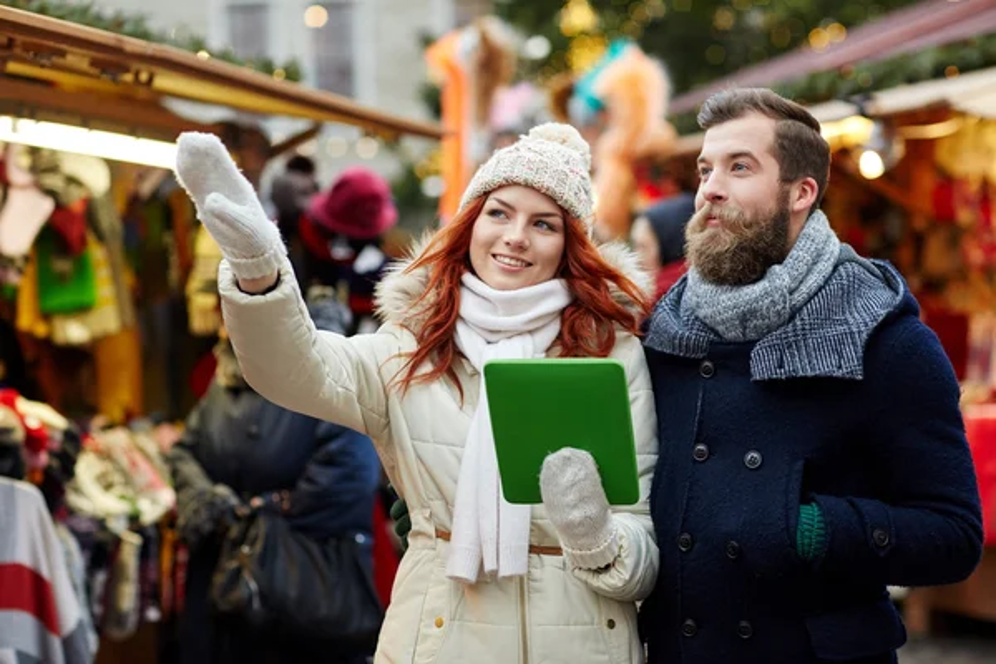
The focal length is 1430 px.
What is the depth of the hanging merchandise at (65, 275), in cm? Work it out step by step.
Opposite edges: (48, 225), (55, 315)
Physical size: about 38.3 cm
Apparent size = sqrt((55 - 48)^2 + (315 - 225)^2) = 90 px
Distance from the camera = focal length * physical size / apparent size = 1430 * 38.3 / 90 = 608.5 cm
